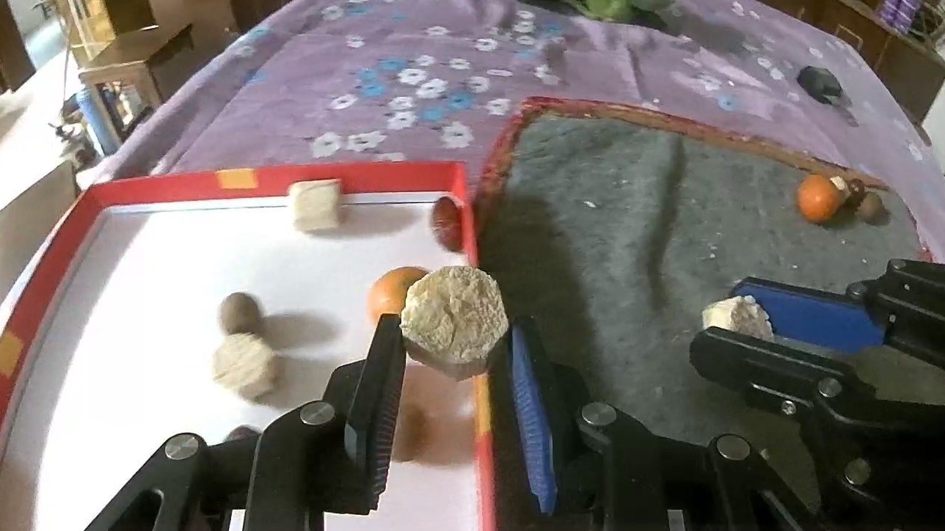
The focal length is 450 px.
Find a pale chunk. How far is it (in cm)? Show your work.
Position in the image: (453, 312)
Edges: (431, 367), (476, 269)
Size in the image = √((476 - 431)² + (367 - 269)²) = 108 px
Real size ≈ 2.8 cm
Distance = focal length · real size / size in the image = 450 · 2.8 / 108 = 11.7 cm
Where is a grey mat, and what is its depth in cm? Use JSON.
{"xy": [643, 221], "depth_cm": 24.4}
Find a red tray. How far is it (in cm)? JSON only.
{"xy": [460, 213], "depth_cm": 22.8}
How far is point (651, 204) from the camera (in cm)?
25.2
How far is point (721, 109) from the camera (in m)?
0.340
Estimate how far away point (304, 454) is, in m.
0.067
